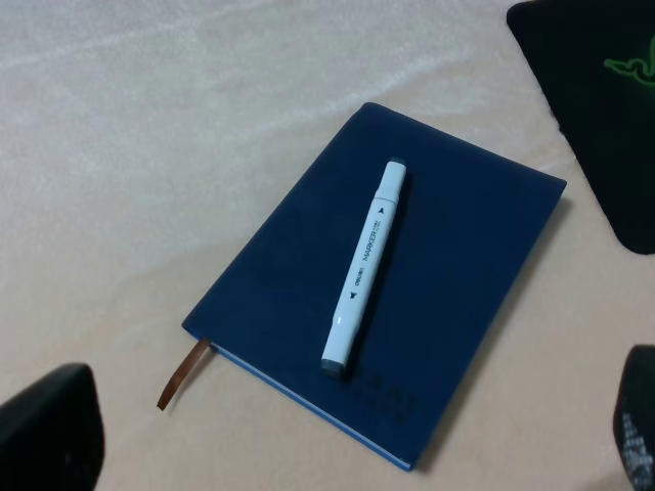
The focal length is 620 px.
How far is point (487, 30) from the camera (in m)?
0.50
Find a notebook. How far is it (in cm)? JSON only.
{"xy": [461, 266], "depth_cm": 37.6}
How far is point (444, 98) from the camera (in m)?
0.46
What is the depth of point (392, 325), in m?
0.36
